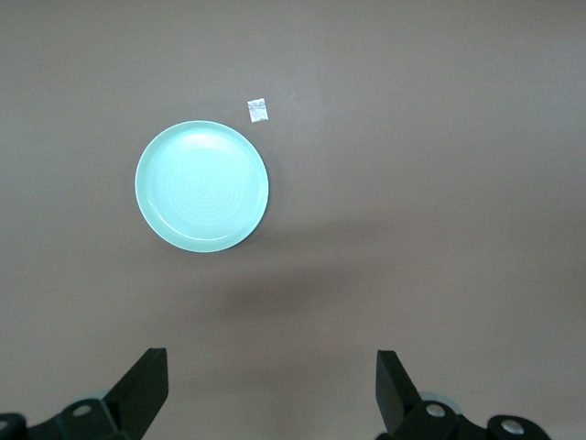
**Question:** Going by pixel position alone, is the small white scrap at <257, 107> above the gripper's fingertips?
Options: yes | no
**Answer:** yes

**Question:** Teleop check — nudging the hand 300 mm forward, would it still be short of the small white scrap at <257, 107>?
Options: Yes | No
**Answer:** Yes

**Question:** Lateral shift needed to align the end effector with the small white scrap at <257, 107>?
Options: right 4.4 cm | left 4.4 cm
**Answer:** left 4.4 cm

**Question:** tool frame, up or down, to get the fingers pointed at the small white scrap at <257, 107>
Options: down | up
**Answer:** up

